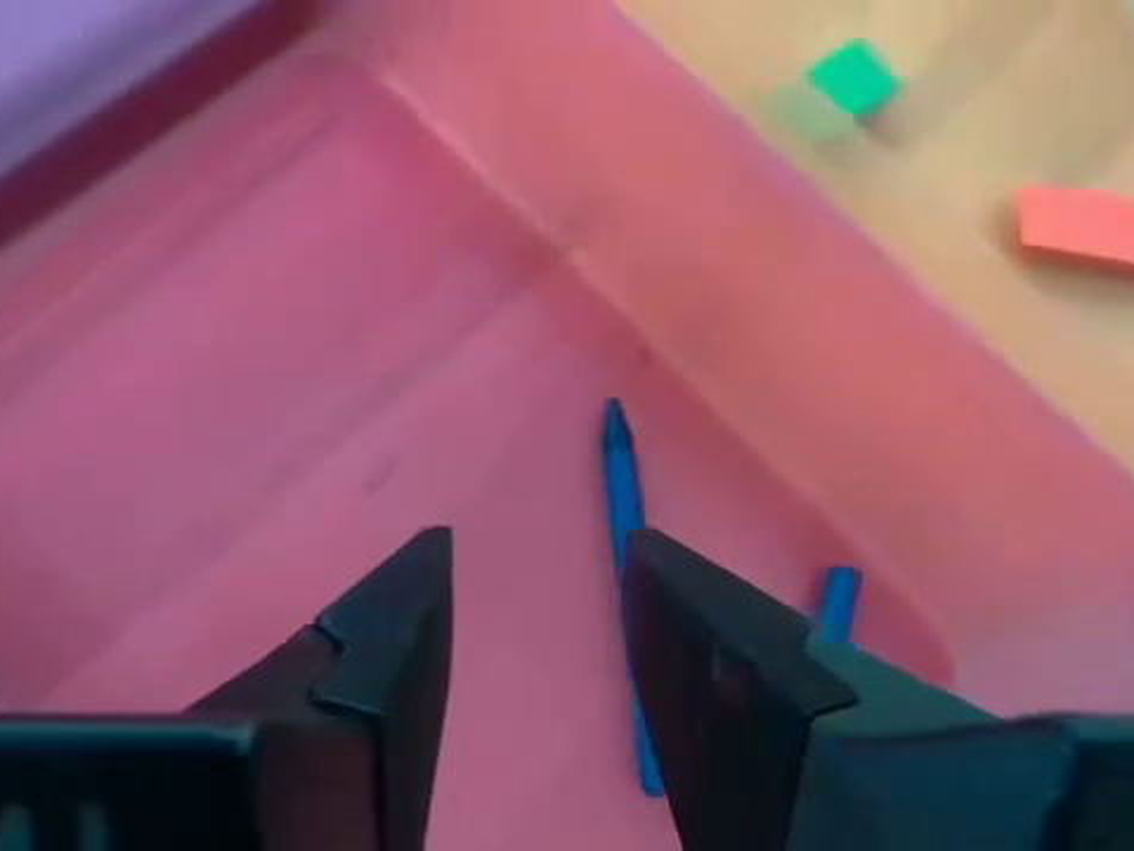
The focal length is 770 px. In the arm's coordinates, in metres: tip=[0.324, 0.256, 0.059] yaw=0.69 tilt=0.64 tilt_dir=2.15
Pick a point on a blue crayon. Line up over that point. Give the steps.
Blue crayon: at (620, 457)
Spot straight below the gripper: (502, 602)
Gap right in the picture ≈ 0.028 m
Gap up in the picture ≈ 0.034 m
Picture right, in the arm's axes = (cos(yaw), sin(yaw)) = (cos(0.69), sin(0.69)) = (0.771, 0.637)
Picture up, in the arm's axes = (-sin(yaw), cos(yaw)) = (-0.637, 0.771)
Move = gap right · picture right + gap up · picture up = 0.028 · (0.771, 0.637) + 0.034 · (-0.637, 0.771) = (0.000, 0.044) m
Target = tip + move = (0.324, 0.256) + (0.000, 0.044) = (0.324, 0.300) m
Length of the move = √(0.000² + 0.044²) = 0.044 m
Lined up before moving (within 0.02 m)? 0.044 ≥ 0.02, so no
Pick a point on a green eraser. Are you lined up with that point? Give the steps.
Green eraser: at (849, 74)
Spot straight below the gripper: (502, 602)
Gap right in the picture ≈ 0.097 m
Gap up in the picture ≈ 0.142 m
Picture right, in the arm's axes = (cos(yaw), sin(yaw)) = (cos(0.69), sin(0.69)) = (0.771, 0.637)
Picture up, in the arm's axes = (-sin(yaw), cos(yaw)) = (-0.637, 0.771)
Move = gap right · picture right + gap up · picture up = 0.097 · (0.771, 0.637) + 0.142 · (-0.637, 0.771) = (-0.016, 0.171) m
Target = tip + move = (0.324, 0.256) + (-0.016, 0.171) = (0.308, 0.427) m
Length of the move = √((-0.016)² + 0.171²) = 0.172 m
Lined up (within 0.02 m)? 0.172 ≥ 0.02, so no
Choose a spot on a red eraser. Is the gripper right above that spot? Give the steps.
Red eraser: at (1085, 225)
Spot straight below the gripper: (502, 602)
Gap right in the picture ≈ 0.159 m
Gap up in the picture ≈ 0.098 m
Picture right, in the arm's axes = (cos(yaw), sin(yaw)) = (cos(0.69), sin(0.69)) = (0.771, 0.637)
Picture up, in the arm's axes = (-sin(yaw), cos(yaw)) = (-0.637, 0.771)
Move = gap right · picture right + gap up · picture up = 0.159 · (0.771, 0.637) + 0.098 · (-0.637, 0.771) = (0.060, 0.177) m
Target = tip + move = (0.324, 0.256) + (0.060, 0.177) = (0.384, 0.433) m
Length of the move = √(0.060² + 0.177²) = 0.187 m
Lined up (within 0.02 m)? 0.187 ≥ 0.02, so no
